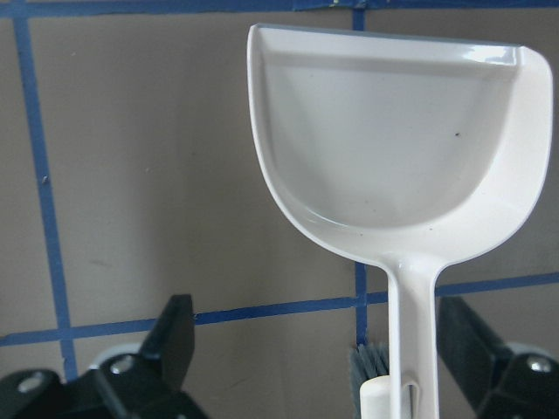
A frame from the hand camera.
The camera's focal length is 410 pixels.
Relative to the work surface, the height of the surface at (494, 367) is 23.3 cm.
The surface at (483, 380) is 22.8 cm above the work surface.
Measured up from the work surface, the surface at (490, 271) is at 0.0 cm.
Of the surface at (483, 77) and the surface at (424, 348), the surface at (424, 348) is higher.
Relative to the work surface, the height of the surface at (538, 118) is 3.7 cm.
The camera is 32.2 cm above the work surface.
